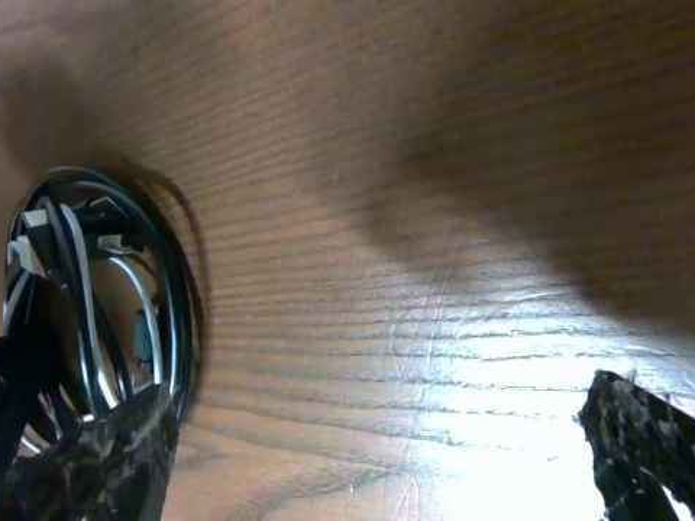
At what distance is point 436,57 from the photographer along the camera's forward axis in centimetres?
12.5

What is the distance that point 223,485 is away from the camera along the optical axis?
0.197 m

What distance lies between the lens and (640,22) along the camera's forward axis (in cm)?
10.1

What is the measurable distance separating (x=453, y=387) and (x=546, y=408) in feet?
0.086

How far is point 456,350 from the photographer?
135 mm

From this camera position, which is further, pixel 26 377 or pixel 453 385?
pixel 26 377

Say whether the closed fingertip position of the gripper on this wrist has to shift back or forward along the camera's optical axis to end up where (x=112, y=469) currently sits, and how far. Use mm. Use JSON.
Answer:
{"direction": "back", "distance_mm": 20}

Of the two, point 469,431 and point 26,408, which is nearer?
point 469,431

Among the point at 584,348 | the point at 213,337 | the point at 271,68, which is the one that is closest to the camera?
the point at 584,348

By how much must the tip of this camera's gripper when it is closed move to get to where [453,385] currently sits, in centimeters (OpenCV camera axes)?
(2.7, 0.3, 4.3)

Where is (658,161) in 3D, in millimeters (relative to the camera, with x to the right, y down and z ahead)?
(71, -23, 103)

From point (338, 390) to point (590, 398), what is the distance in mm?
86

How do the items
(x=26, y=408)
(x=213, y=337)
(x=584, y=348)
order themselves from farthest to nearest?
(x=26, y=408) > (x=213, y=337) > (x=584, y=348)

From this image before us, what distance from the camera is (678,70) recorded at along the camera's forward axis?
0.099 metres

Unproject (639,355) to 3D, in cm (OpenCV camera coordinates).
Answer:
(7.2, 2.3, 11.2)

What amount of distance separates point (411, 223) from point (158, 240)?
0.103m

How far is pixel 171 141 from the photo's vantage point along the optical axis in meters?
0.179

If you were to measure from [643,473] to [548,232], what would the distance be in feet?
0.198

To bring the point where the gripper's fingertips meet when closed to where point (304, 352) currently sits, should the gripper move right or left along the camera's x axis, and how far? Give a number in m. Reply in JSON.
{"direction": "left", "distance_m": 0.019}

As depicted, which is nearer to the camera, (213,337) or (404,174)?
(404,174)

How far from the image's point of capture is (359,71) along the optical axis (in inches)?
5.38

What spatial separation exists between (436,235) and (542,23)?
2.33 inches

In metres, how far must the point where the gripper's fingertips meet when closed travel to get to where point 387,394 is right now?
0.056

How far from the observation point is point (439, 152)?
0.423ft

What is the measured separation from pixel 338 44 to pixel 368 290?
0.244 ft

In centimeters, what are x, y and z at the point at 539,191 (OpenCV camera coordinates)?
(4.9, -1.8, 11.7)

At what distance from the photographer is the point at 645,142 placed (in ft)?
0.342
